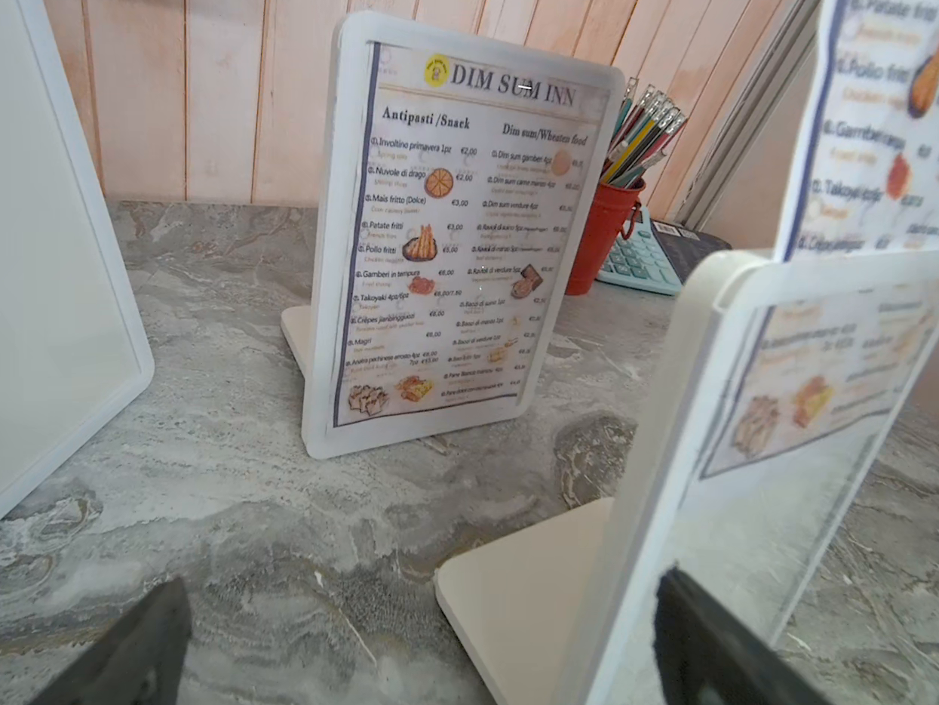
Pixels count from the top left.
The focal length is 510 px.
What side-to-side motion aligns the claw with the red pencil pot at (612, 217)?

right 18.1 cm

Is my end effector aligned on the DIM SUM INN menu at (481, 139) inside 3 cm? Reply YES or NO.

NO

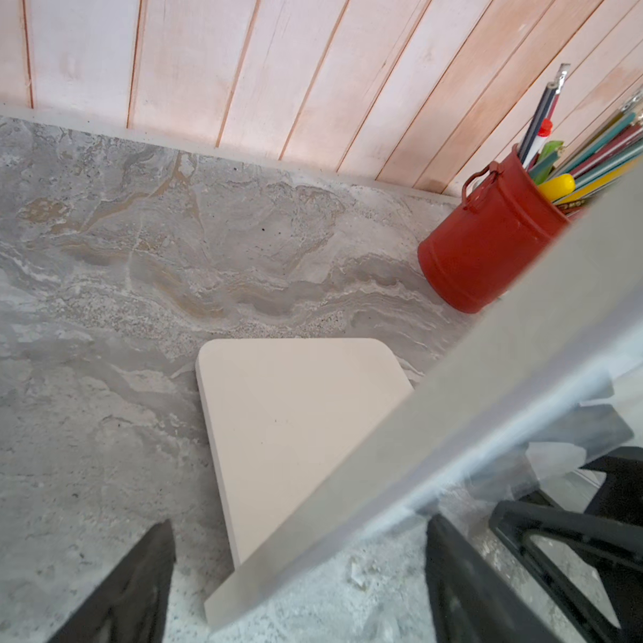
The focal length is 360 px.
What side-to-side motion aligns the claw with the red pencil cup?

right 16.8 cm

